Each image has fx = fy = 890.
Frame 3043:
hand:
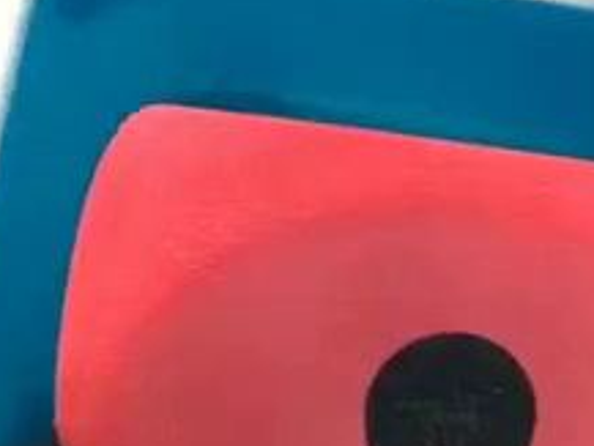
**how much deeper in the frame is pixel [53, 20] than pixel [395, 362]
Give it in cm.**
11 cm

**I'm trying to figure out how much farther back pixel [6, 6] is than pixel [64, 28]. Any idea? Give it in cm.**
7 cm

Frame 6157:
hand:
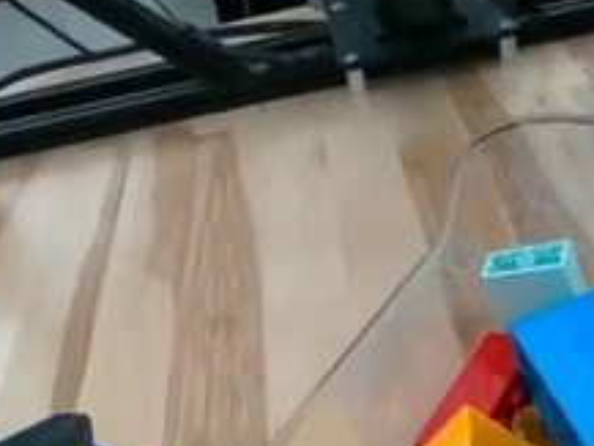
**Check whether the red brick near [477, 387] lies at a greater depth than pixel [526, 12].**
no

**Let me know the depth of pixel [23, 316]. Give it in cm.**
49 cm

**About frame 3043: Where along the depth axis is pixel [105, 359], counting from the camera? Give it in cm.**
9 cm

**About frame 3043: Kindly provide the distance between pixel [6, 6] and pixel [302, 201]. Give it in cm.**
21 cm

